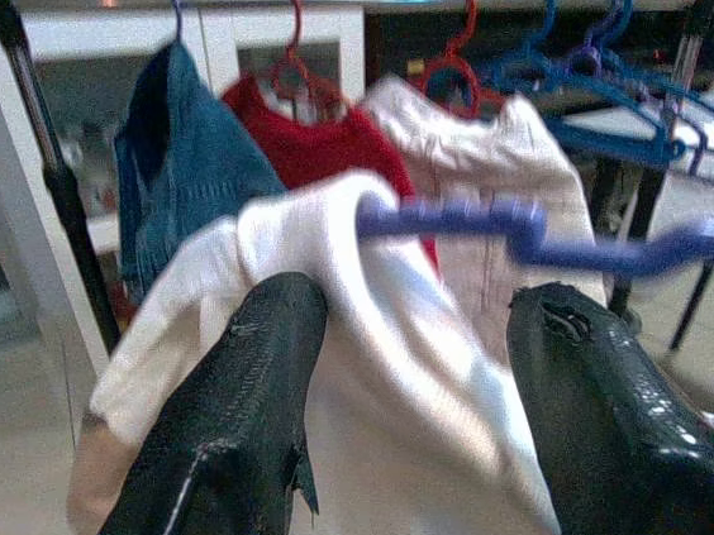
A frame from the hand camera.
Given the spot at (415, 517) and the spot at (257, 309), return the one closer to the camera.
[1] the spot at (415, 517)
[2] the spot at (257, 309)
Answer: 2
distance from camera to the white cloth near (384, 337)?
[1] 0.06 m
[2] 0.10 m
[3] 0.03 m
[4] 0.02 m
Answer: 2
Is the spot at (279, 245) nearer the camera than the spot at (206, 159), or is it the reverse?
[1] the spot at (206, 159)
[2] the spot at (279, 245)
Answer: 2
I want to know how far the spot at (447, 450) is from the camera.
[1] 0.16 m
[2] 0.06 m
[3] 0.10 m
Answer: 3
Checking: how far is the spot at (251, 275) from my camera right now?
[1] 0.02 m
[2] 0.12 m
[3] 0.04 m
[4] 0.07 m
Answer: 2
